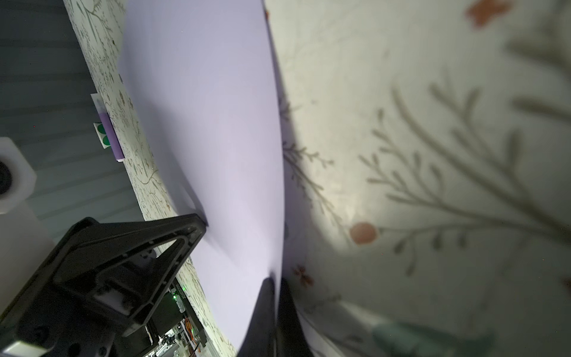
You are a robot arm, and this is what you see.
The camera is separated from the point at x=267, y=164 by 0.071 metres.
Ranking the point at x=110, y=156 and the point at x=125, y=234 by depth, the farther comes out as the point at x=110, y=156.
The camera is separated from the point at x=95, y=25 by 0.224 metres.
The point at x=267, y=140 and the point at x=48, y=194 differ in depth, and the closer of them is the point at x=267, y=140.
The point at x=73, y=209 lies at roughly 0.512 metres from the camera.
